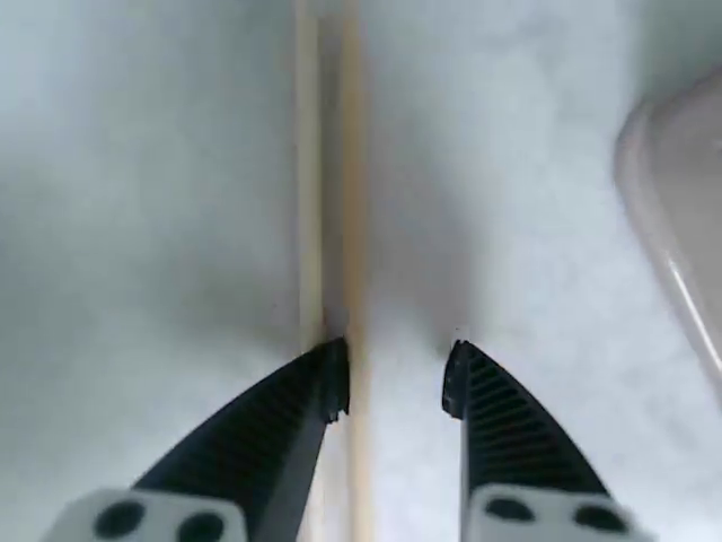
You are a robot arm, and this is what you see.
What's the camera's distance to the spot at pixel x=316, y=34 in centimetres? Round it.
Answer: About 13 cm from the camera.
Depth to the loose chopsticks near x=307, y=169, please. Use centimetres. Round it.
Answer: It's 13 cm away.
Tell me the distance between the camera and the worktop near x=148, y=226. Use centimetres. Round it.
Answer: That's 13 cm.
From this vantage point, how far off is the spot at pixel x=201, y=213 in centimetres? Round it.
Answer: 13 cm, roughly.
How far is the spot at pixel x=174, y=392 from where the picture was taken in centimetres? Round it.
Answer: It's 13 cm away.
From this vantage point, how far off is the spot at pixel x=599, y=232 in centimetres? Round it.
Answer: I'd say 14 cm.
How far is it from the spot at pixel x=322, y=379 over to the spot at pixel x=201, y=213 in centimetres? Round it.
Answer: I get 5 cm.
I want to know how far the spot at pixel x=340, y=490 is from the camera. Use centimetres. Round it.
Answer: I'd estimate 15 cm.
